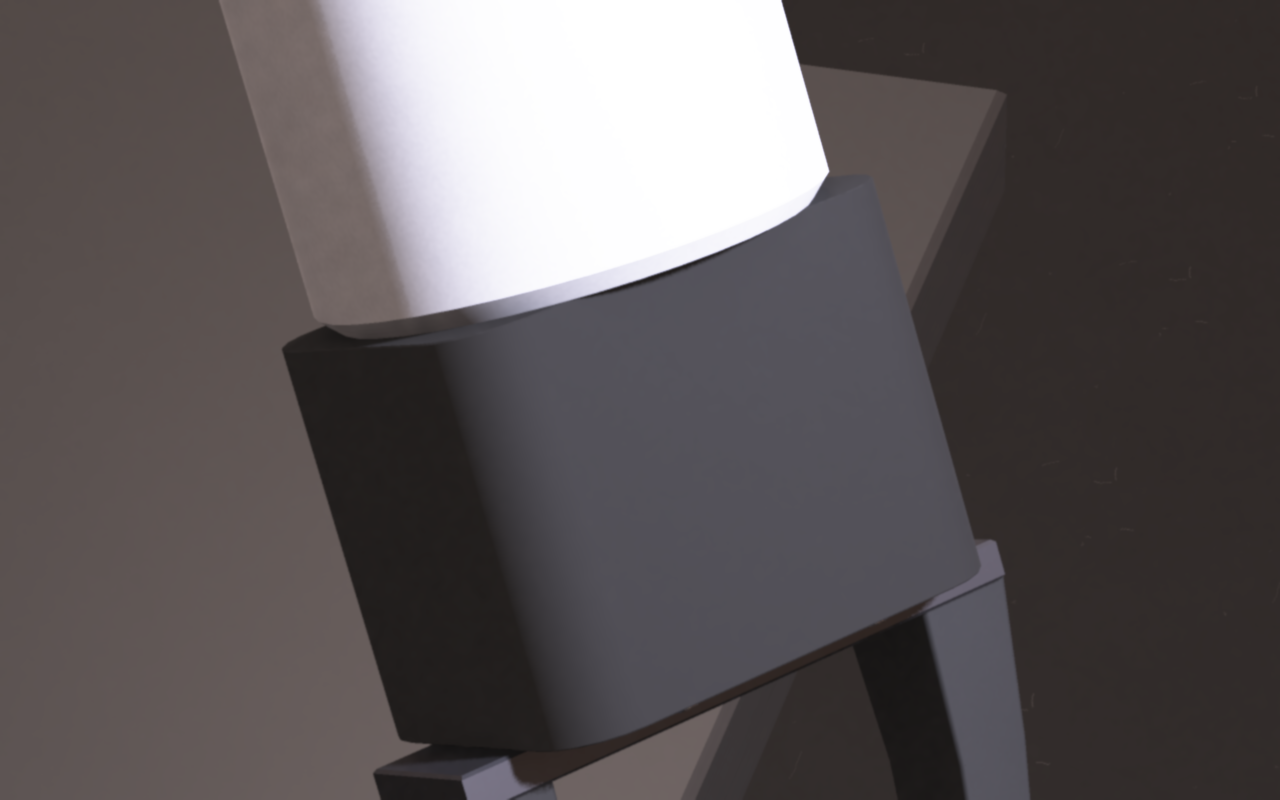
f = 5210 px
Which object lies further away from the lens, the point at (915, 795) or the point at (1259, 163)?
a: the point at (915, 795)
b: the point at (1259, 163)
b
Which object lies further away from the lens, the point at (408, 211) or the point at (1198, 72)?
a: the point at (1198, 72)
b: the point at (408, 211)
a
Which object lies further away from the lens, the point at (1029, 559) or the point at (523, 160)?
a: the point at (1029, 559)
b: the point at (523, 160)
a
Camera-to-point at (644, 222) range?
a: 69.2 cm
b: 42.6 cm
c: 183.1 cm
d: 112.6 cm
a
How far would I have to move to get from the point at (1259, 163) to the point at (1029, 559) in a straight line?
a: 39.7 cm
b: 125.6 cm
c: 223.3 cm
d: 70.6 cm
a
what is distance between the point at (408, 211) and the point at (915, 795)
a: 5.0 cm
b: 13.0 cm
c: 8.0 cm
b
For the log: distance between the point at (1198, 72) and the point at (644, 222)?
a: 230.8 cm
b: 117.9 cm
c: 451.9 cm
a
